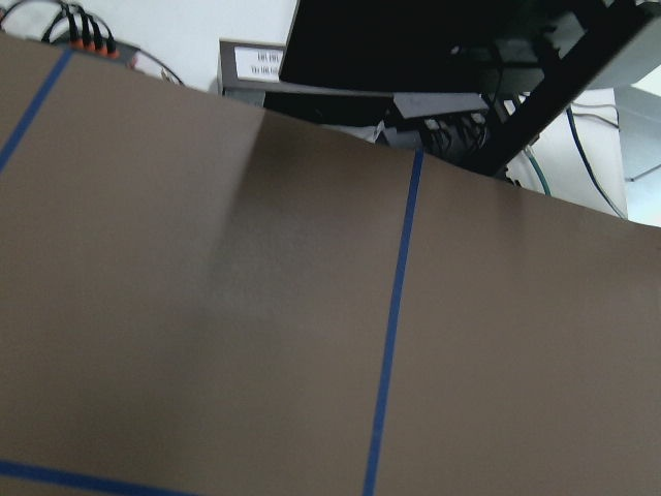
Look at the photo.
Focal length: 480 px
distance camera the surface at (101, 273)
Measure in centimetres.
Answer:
42.4 centimetres
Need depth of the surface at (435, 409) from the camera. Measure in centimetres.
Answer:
45.4 centimetres
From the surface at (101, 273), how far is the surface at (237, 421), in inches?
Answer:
7.0 inches
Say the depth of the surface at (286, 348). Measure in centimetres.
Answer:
44.0 centimetres
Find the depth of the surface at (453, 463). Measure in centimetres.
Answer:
43.9 centimetres
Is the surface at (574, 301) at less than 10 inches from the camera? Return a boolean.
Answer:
false
